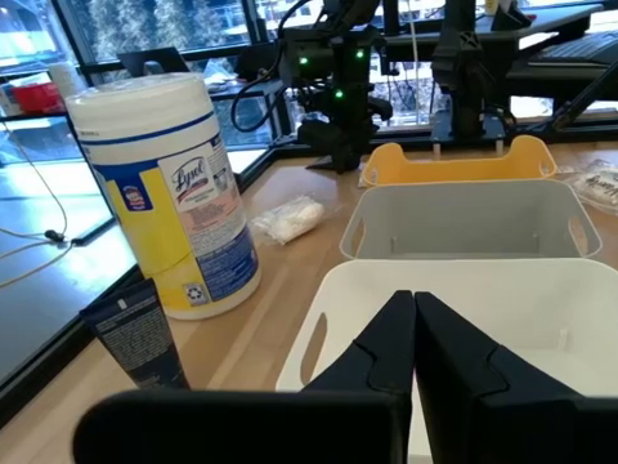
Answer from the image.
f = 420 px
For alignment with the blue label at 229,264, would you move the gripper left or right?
left

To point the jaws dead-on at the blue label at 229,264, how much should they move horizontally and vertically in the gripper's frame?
left: 5.7 inches; down: 4.1 inches

